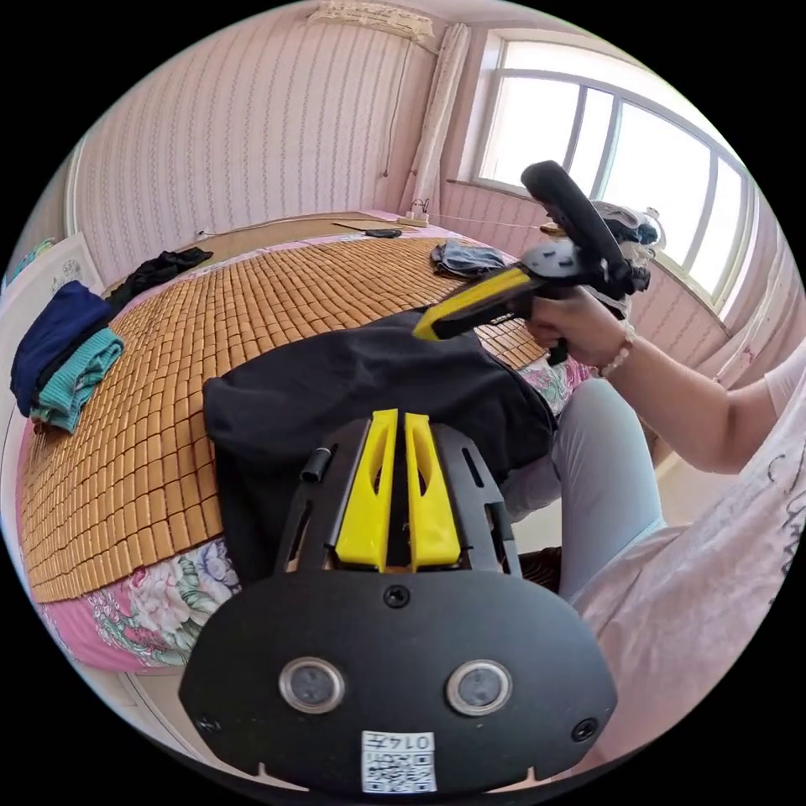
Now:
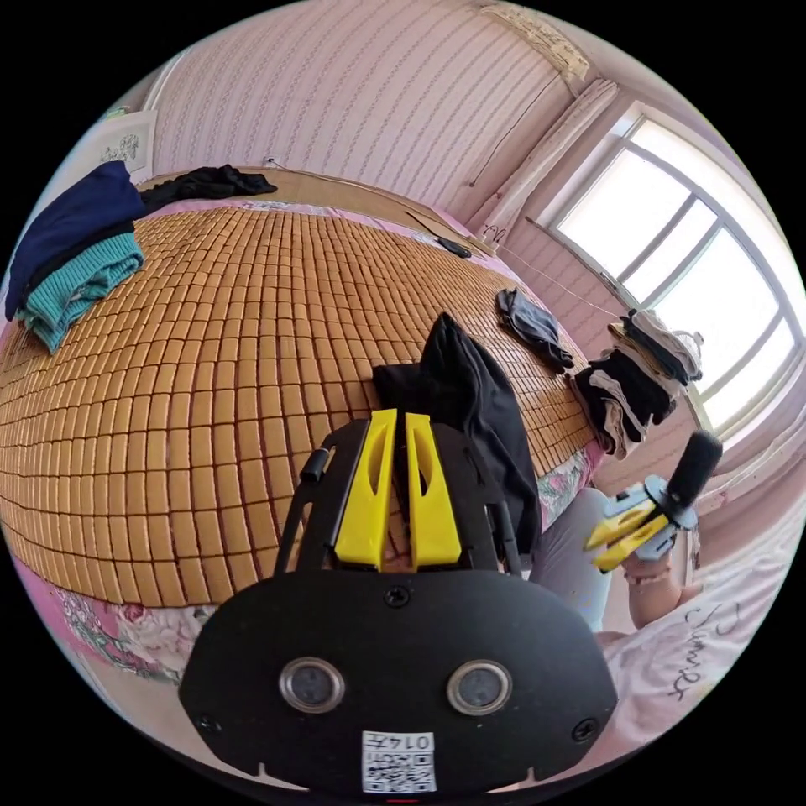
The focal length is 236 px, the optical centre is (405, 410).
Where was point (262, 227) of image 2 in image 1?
[207, 285]
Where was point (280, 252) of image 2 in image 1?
[224, 295]
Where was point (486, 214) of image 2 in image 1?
[411, 194]
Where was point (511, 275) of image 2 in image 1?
[449, 234]
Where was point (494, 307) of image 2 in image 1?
[428, 263]
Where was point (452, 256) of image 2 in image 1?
[381, 240]
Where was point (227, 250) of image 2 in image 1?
[184, 312]
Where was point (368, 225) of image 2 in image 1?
[296, 247]
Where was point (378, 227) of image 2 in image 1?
[305, 245]
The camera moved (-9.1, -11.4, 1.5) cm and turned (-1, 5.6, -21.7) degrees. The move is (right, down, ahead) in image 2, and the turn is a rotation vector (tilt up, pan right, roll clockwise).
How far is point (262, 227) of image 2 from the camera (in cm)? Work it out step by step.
Same point in image 1: (207, 285)
Lens distortion: too large to triangulate
Depth ≈ 40.6 cm
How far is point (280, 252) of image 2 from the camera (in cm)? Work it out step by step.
Same point in image 1: (224, 295)
Lens distortion: too large to triangulate
Depth ≈ 37.3 cm
